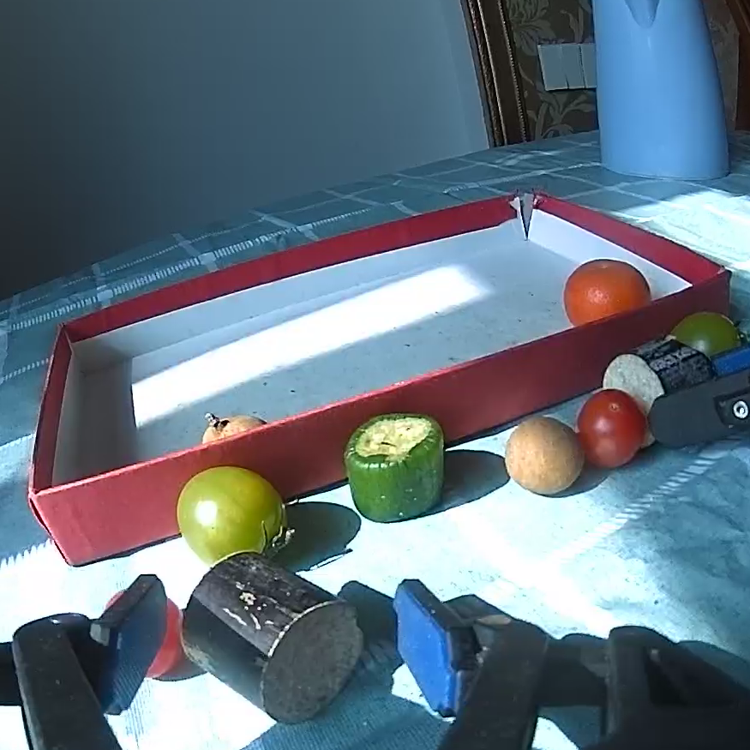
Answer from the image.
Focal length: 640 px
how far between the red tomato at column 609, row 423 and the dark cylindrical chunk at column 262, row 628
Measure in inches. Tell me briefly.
Somewhere around 5.2 inches.
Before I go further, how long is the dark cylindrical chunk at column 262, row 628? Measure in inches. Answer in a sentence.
I make the dark cylindrical chunk at column 262, row 628 about 1.6 inches.
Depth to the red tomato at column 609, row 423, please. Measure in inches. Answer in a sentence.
That's 7.4 inches.
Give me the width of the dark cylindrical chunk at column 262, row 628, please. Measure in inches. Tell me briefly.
The dark cylindrical chunk at column 262, row 628: about 1.2 inches.
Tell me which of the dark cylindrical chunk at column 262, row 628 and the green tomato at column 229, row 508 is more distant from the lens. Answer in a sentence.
That's the green tomato.
